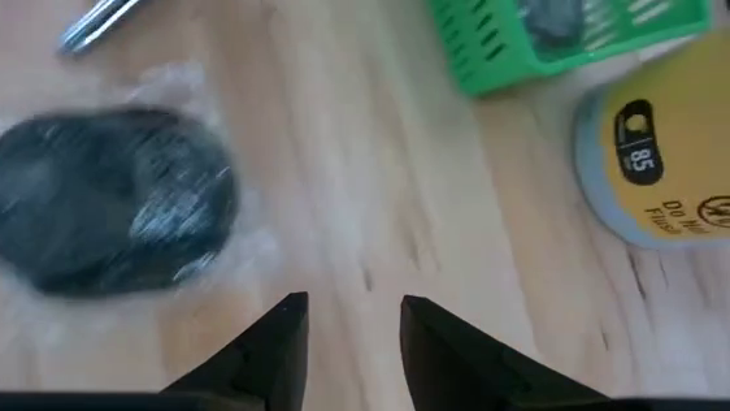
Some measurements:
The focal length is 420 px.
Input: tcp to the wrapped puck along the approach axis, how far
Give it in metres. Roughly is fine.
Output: 0.06
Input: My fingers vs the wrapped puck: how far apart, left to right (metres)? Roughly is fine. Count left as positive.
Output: +0.09
